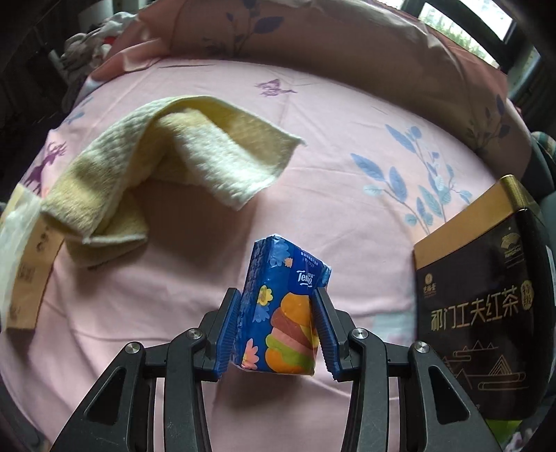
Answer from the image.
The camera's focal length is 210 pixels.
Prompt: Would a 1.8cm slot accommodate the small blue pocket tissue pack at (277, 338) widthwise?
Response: No.

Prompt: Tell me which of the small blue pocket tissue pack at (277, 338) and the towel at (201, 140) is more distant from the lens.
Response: The towel.

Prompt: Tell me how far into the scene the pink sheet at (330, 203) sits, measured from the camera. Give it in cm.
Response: 17.8cm.

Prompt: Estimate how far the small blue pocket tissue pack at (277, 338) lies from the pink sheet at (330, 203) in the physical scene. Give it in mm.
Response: 122mm.

